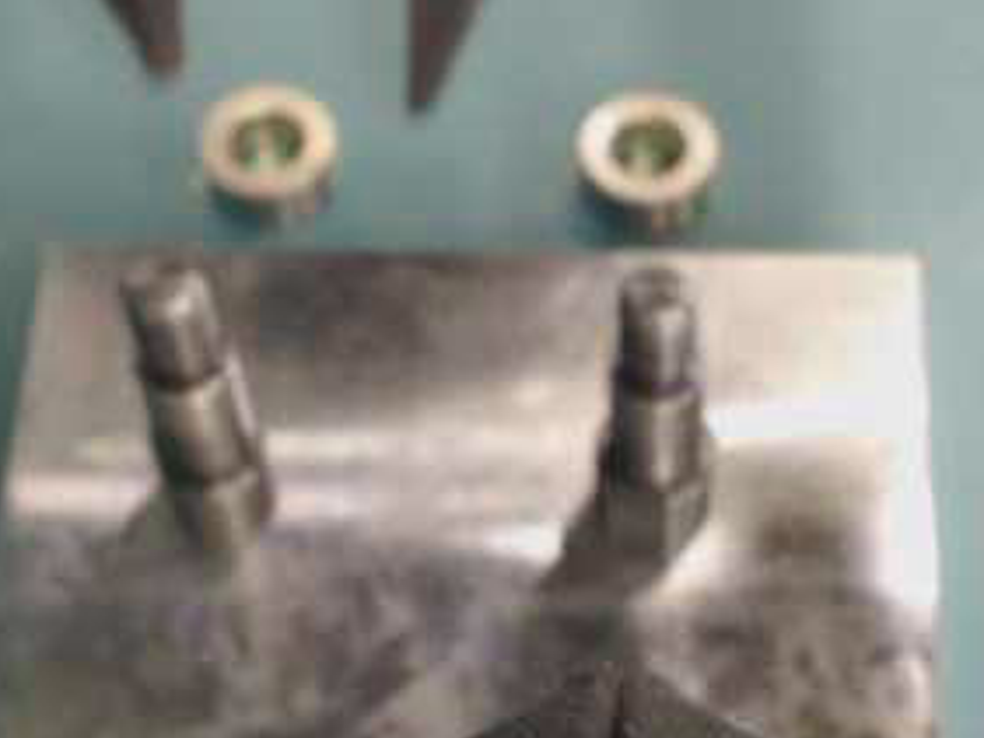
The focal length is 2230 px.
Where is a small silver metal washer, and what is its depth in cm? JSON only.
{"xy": [267, 138], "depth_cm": 40.7}
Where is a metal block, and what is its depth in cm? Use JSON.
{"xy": [166, 680], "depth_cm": 33.4}
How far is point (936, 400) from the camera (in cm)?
38.3
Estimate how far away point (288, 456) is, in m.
0.351
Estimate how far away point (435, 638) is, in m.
0.338
